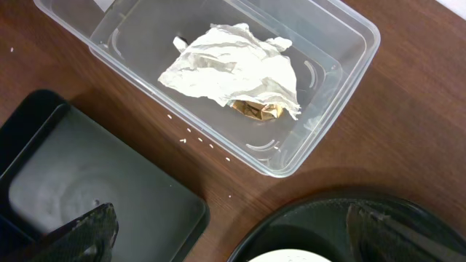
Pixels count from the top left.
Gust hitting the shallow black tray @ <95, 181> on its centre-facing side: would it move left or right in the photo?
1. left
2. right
1.

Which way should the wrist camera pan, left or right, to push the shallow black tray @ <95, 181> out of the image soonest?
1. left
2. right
2.

